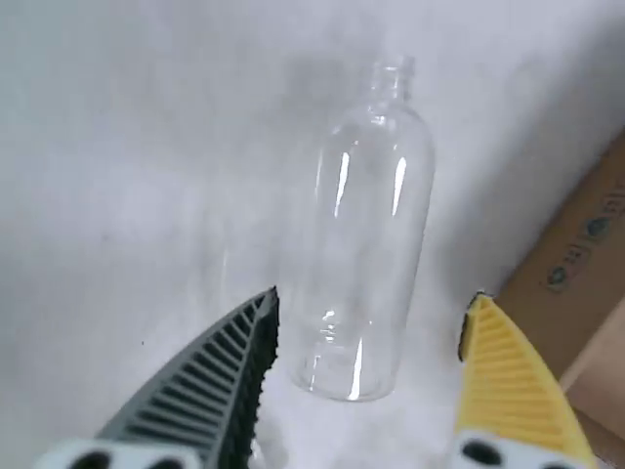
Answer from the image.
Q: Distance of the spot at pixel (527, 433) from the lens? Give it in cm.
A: Roughly 8.0 centimetres
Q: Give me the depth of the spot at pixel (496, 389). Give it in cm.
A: Roughly 9.2 centimetres
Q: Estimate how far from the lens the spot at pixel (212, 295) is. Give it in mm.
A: Roughly 171 millimetres
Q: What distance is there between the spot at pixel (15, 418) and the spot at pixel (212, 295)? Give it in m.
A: Roughly 0.090 metres
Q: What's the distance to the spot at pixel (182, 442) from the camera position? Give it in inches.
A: Roughly 3.1 inches
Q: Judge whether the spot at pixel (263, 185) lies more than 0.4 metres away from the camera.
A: No
